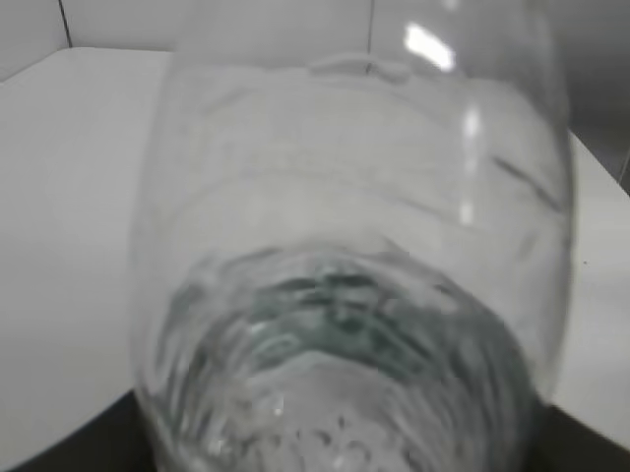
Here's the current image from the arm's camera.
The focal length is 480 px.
What distance separates the spot at <586, 92> from the camera? Answer in a sentence.
The distance between the lens and the spot at <586, 92> is 64.6 cm.

how far apart the spot at <37, 132> and the spot at <112, 189>
Answer in a sentence.
In the real scene, the spot at <37, 132> and the spot at <112, 189> are separated by 12.7 cm, point to point.

closer to camera: the spot at <112, 189> or the spot at <108, 336>? Answer in a sentence.
In this photo, of the spot at <112, 189> and the spot at <108, 336>, the one closer to the camera is the spot at <108, 336>.

Need to know the nearer one: the spot at <67, 66> or the spot at <37, 132>. Answer in a sentence.
Of the spot at <67, 66> and the spot at <37, 132>, the camera is closer to the spot at <37, 132>.

Range to the spot at <33, 299>? Answer in a sentence.
Relative to the camera, the spot at <33, 299> sits at a depth of 25.9 cm.

